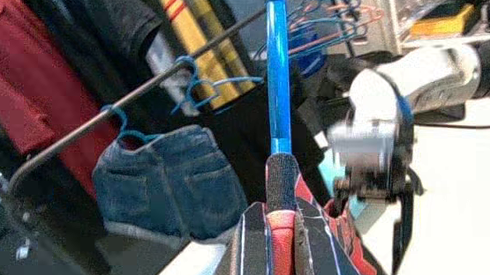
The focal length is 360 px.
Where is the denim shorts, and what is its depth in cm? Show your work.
Pixel: (166, 181)
Edge pixels: (98, 204), (237, 177)
Apparent size = √((237 − 98)² + (204 − 177)²) = 142 px
True size ≈ 34.6 cm
Distance = focal length × true size ÷ apparent size = 360 × 34.6 ÷ 142 = 87.7 cm
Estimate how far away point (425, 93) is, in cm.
35.2
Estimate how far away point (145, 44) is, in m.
0.912
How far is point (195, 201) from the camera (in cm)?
84.9
